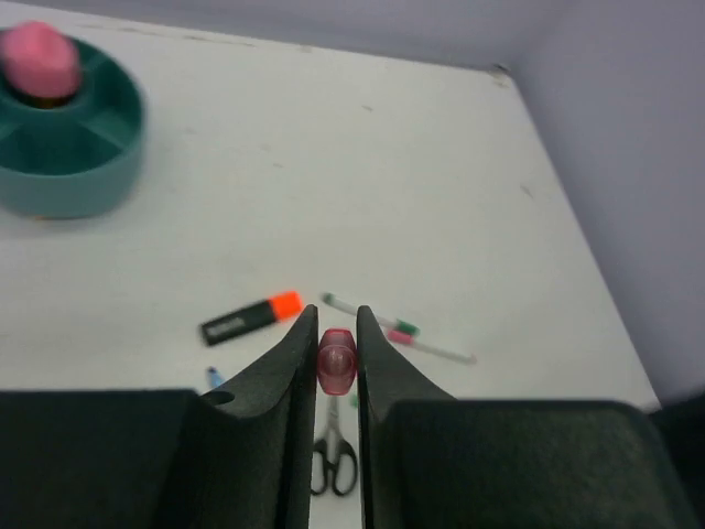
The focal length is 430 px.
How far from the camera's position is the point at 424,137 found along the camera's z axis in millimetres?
671

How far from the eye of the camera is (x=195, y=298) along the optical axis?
435mm

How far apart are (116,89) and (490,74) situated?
670mm

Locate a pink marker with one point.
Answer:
(336, 362)

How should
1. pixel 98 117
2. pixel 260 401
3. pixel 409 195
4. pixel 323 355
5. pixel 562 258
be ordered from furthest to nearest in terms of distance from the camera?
pixel 562 258 → pixel 409 195 → pixel 98 117 → pixel 323 355 → pixel 260 401

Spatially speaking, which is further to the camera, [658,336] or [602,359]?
[658,336]

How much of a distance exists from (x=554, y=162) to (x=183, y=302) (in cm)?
75.3

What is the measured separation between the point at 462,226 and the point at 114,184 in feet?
1.472

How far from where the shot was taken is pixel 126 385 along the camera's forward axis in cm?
38.1

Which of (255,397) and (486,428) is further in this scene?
(255,397)

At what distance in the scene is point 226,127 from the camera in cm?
52.6

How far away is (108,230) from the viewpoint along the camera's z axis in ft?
1.389

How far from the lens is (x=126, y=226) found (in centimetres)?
43.2

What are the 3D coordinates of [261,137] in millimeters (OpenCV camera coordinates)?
(-124, -165, 542)

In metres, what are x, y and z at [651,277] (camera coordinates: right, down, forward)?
(0.489, 0.016, 0.711)

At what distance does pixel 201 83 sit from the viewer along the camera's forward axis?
53.5 centimetres

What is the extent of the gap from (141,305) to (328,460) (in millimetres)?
238

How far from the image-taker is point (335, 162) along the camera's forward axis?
0.576m
